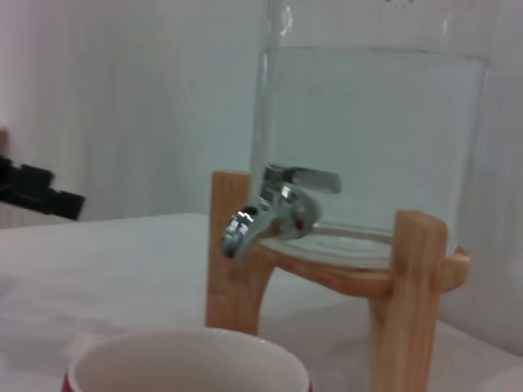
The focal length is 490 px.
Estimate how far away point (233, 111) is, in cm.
69.1
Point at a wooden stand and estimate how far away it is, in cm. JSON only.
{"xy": [404, 293], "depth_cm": 27.6}
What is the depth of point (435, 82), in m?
0.286
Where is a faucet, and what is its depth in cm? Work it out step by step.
Pixel: (283, 212)
Endpoints: (257, 199), (309, 233)
Span in the image = √((309 - 257)² + (233 - 199)²) = 62 px
Actual span ≈ 4.0 cm
Distance = focal length × actual span / span in the image = 490 × 4.0 / 62 = 31.6 cm
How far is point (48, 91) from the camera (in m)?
1.097
